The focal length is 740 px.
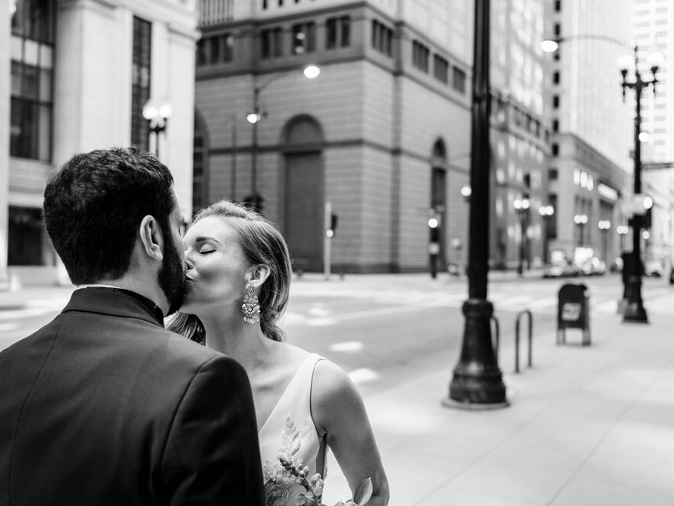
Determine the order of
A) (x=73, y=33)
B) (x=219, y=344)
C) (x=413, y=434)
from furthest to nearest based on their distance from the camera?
(x=73, y=33) > (x=413, y=434) > (x=219, y=344)

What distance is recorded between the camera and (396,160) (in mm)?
58711

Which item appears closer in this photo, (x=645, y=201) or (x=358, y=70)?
(x=645, y=201)

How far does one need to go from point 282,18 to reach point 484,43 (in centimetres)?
5043

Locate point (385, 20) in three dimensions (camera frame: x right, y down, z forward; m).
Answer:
(3.70, -17.71, 56.63)

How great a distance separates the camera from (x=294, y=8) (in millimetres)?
56505

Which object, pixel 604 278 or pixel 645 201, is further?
pixel 604 278

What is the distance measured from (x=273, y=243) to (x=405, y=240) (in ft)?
187

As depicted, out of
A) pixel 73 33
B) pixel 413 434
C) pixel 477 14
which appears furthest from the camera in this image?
pixel 73 33

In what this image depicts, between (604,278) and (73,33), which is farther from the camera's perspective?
(604,278)

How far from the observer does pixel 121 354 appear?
5.07 ft

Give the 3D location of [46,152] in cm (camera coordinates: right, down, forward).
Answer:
(-1258, -433, 3179)

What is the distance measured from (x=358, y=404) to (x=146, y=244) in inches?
43.6

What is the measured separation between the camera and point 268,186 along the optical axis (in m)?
58.2

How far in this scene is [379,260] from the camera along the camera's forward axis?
56.5 metres

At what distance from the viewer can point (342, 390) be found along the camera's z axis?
2.52 metres

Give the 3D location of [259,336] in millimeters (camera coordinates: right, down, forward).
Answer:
(-281, 303, 2686)

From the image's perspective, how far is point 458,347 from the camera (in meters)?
15.2

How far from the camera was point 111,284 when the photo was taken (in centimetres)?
173

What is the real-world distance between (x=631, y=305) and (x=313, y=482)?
20044 mm

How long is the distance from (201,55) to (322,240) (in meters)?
19.3

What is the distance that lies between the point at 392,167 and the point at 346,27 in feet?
36.9

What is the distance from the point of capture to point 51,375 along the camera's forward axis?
159 centimetres
